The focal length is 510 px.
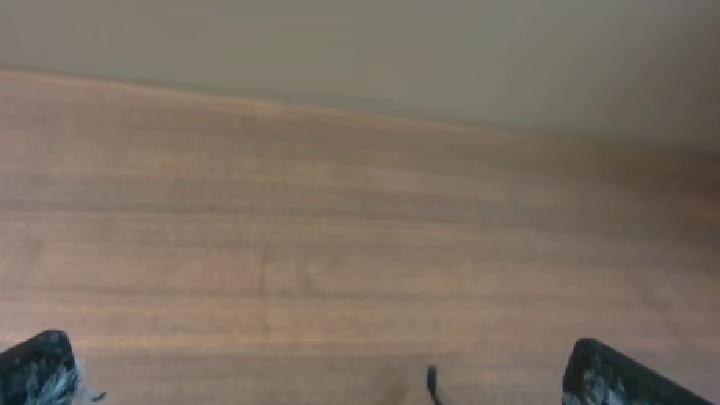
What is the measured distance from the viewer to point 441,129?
2.307ft

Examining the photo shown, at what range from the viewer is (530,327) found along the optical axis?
43.0 centimetres

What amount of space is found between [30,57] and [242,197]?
324 mm

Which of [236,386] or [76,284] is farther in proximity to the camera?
[76,284]

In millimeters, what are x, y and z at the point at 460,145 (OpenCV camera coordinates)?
(130, -76, 677)

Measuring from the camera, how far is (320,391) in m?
0.328

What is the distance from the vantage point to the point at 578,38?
2.335ft

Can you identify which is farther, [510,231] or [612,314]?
[510,231]

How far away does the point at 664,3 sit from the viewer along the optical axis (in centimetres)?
71.0

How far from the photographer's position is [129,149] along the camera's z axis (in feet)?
1.562

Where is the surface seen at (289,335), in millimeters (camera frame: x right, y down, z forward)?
(-50, 92, 355)

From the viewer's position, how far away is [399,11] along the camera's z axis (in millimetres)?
626

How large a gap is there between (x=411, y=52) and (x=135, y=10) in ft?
1.121

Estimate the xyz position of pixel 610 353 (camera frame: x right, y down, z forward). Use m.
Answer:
(0.041, 0.025, 0.088)

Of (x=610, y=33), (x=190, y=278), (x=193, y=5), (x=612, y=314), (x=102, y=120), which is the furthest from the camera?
(x=610, y=33)

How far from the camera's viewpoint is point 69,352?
3.62 inches

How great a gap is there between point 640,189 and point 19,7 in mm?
796

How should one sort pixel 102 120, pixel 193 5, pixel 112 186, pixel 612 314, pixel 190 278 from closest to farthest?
pixel 190 278
pixel 112 186
pixel 612 314
pixel 102 120
pixel 193 5

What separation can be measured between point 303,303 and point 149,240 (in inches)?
5.13

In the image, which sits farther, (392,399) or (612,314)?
(612,314)

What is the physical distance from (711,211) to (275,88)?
607mm

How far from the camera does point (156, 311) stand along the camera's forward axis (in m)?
0.340

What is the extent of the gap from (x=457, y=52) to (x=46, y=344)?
663mm
